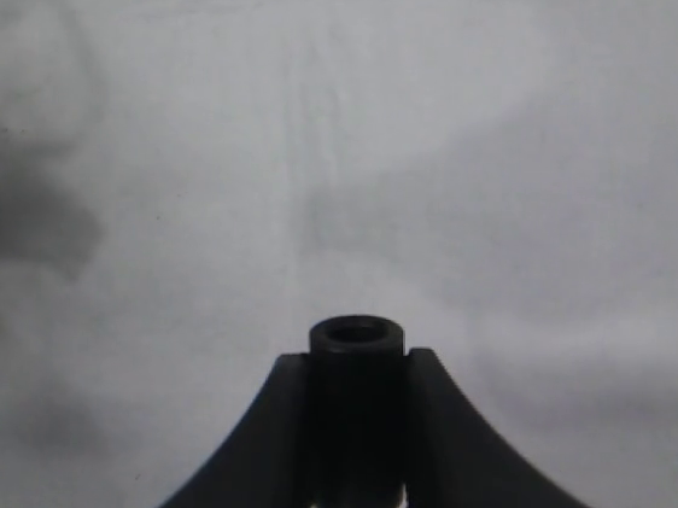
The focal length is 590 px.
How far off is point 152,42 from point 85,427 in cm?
13.6

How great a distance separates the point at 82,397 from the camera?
0.699 feet

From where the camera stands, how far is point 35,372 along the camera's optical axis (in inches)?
8.43

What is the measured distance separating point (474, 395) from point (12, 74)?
7.61 inches

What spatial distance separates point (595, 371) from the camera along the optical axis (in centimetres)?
19.4

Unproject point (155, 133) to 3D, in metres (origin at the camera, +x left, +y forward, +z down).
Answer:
(0.064, 0.205, -0.042)

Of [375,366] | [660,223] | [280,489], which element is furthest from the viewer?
[660,223]

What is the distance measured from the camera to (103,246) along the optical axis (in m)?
0.210

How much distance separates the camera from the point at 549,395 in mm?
196

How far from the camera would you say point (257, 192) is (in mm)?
204

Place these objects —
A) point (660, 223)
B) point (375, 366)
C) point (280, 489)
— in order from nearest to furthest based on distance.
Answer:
point (280, 489) → point (375, 366) → point (660, 223)

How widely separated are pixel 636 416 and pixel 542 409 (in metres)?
0.029

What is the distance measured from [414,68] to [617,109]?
0.222ft

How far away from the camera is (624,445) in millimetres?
193

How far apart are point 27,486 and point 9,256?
0.081 metres

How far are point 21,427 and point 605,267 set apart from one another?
0.678ft

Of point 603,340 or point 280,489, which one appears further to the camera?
point 603,340

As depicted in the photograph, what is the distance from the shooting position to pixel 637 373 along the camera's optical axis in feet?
0.630

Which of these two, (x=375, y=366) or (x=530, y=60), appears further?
(x=530, y=60)

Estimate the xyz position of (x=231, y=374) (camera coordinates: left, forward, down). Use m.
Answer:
(0.037, 0.207, 0.041)

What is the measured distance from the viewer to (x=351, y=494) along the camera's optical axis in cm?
10.8

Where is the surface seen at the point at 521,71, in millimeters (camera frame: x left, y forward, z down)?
(-61, 193, -61)

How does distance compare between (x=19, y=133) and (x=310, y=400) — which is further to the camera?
(x=19, y=133)
